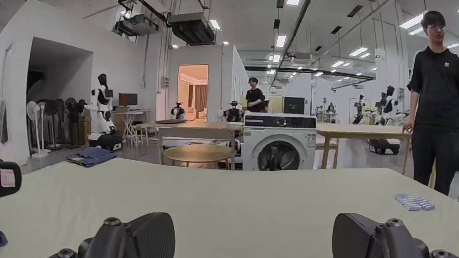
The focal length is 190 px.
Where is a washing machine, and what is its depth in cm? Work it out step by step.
Location: (278, 141)
Edges: (243, 140), (315, 144)
Size in pixels = √((315 - 243)² + (144 - 140)²) = 72 px
Actual size ≈ 58.3 cm
Distance = focal length · actual size / size in pixels = 190 · 58.3 / 72 = 153.8 cm
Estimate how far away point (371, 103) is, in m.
6.002
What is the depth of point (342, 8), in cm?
615.7
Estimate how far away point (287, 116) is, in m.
1.474
